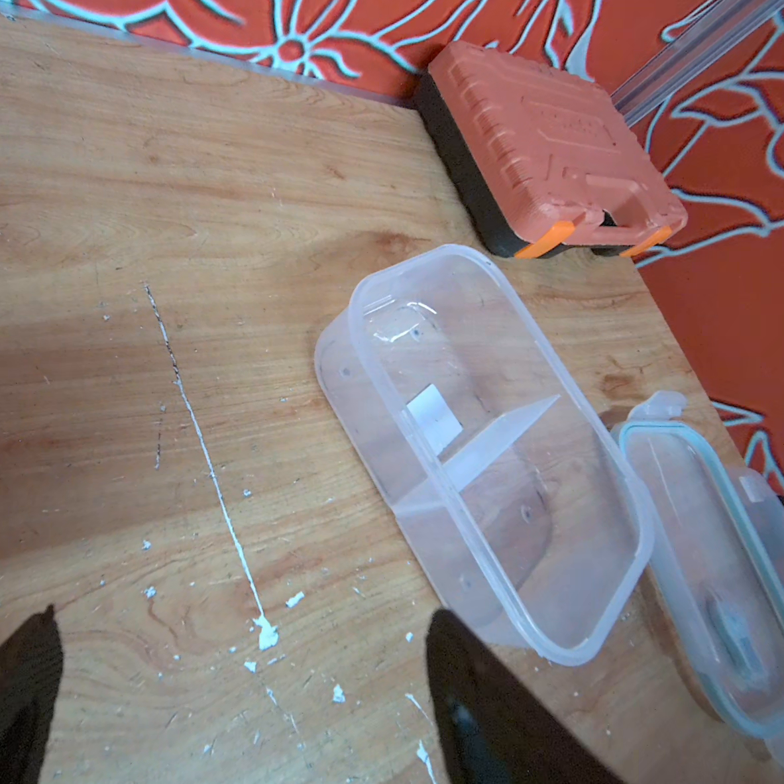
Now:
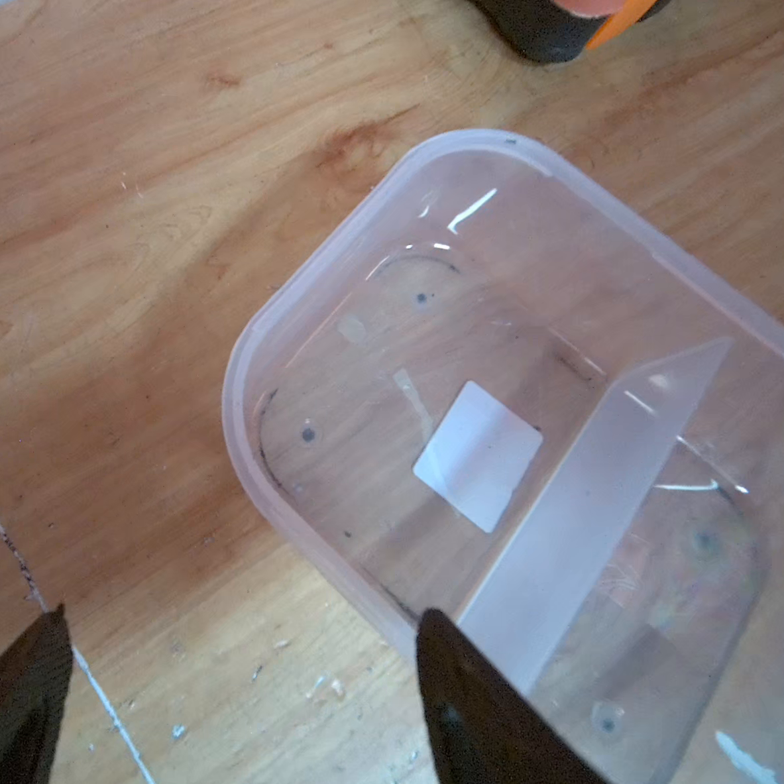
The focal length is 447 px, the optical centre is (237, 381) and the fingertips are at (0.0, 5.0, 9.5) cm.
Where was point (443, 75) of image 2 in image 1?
[445, 232]
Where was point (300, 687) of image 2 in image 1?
[318, 498]
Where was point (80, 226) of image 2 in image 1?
[244, 202]
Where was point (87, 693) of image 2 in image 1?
[198, 450]
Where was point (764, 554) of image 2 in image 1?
[552, 532]
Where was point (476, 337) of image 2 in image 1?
[438, 365]
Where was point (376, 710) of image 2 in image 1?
[355, 528]
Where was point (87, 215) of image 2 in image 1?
[249, 198]
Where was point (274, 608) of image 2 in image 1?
[312, 451]
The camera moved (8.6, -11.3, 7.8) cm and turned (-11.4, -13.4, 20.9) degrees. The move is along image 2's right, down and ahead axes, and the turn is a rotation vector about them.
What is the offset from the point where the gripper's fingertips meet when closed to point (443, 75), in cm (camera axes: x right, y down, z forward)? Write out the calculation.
Match in image 1: (445, 232)
Lens distortion: small
With the camera's turn undone = (445, 232) rotated by (11.4, 13.4, -20.9) degrees = (515, -14)
Disparity in y = -14 − 75 = -89 px
Pixels from centre = -14 − 381 = -395 px
Depth = (focal length × move down − pixels from centre × move ahead) / disparity = (447 × (-11.3) − (-395) × 7.8) / (-89) = (-5051.1 − (-3081)) / (-89) = -1970.1 / (-89) = 22.1 cm
Right of the camera ≈ 10.2 cm
Down from the camera ≈ -14.2 cm
Offset = (right, down, depth) − fingertips = (10.2, -14.2, 22.1) − (0.0, 5.0, 9.5) = (10.2, -19.2, 12.6) cm
Would closing now pinch that exact spot? no
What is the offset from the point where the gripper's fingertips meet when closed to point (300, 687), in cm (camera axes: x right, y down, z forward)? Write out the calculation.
Match in image 1: (318, 498)
Lens distortion: small
With the camera's turn undone = (318, 498) rotated by (11.4, 13.4, -20.9) degrees = (451, 356)
Disparity in y = 356 − 687 = -331 px
Pixels from centre = 356 − 381 = -25 px
Depth = (focal length × move down − pixels from centre × move ahead) / disparity = (447 × (-11.3) − (-25) × 7.8) / (-331) = (-5051.1 − (-195)) / (-331) = -4856.1 / (-331) = 14.7 cm
Right of the camera ≈ 2.1 cm
Down from the camera ≈ 9.5 cm
Offset = (right, down, depth) − fingertips = (2.1, 9.5, 14.7) − (0.0, 5.0, 9.5) = (2.1, 4.5, 5.2) cm
Would closing now pinch that exact spot? no
